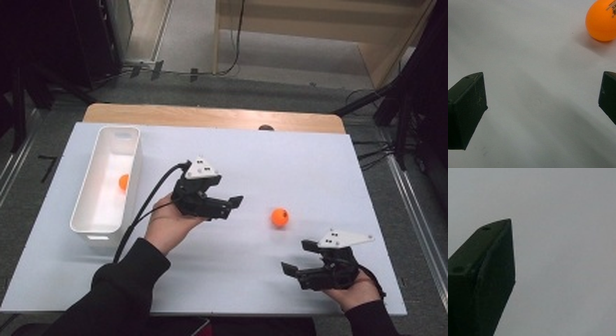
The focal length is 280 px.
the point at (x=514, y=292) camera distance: 225 millimetres.
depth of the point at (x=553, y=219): 269 millimetres.
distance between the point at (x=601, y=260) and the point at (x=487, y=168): 161 millimetres.
